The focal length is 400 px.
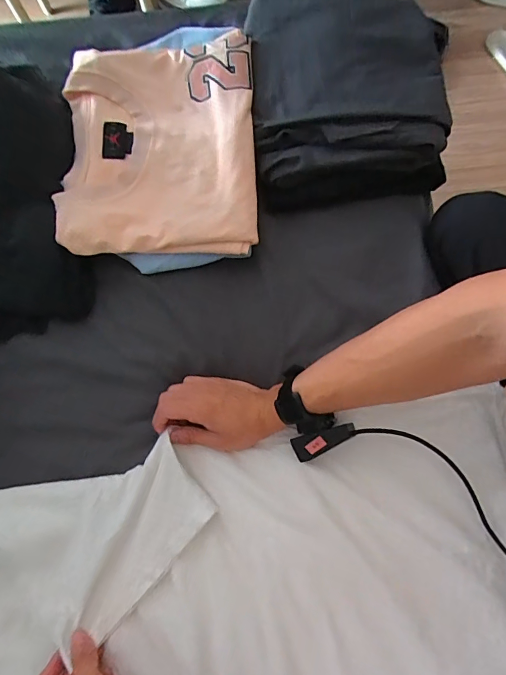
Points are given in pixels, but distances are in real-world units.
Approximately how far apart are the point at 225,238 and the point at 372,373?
0.858 ft

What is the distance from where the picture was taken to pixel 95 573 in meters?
0.43

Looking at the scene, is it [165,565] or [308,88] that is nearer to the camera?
[165,565]

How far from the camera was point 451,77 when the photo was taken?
1.14 metres

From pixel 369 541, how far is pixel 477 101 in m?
1.21

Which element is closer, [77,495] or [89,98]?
[77,495]

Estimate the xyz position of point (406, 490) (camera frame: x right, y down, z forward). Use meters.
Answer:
(0.175, 0.174, 0.459)

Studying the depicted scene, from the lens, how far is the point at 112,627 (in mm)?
423

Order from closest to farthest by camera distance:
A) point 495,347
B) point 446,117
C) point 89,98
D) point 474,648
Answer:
point 495,347 → point 474,648 → point 446,117 → point 89,98

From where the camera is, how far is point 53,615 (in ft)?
1.40

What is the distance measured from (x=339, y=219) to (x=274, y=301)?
14.1 centimetres

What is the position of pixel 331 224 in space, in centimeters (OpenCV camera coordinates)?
(10.5, -15.1, 53.7)

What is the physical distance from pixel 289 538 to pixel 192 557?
4.28 inches

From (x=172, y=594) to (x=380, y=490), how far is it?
252 millimetres

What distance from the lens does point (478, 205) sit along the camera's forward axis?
51.1 centimetres

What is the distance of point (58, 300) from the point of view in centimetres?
51.1

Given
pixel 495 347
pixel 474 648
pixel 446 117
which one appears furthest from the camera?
pixel 446 117

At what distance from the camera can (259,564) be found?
0.44m

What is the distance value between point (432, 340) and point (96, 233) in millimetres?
412

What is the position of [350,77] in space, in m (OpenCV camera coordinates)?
(0.128, -0.341, 0.528)

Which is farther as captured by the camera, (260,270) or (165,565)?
(260,270)

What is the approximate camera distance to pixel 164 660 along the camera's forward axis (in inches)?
15.91

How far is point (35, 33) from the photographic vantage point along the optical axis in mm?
650
